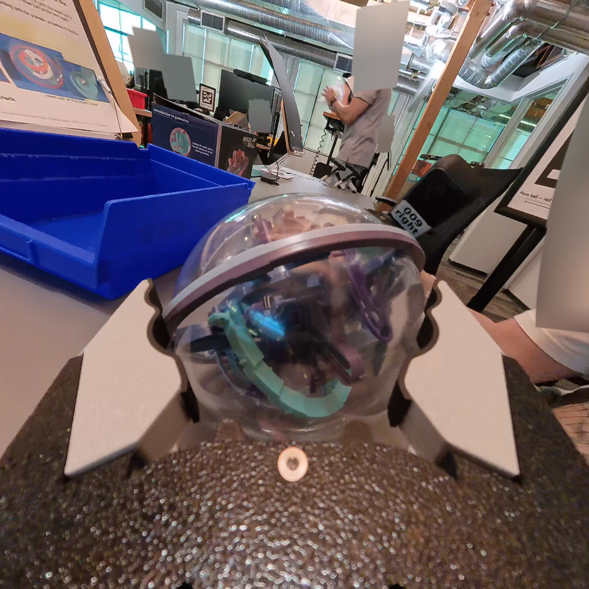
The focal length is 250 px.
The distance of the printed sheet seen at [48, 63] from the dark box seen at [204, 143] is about 9.3 in.
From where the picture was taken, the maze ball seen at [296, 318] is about 4.4 in away.
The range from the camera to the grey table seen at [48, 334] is 7.7 in.
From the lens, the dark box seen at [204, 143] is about 20.4 in away.
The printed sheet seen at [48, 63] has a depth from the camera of 12.7 in.
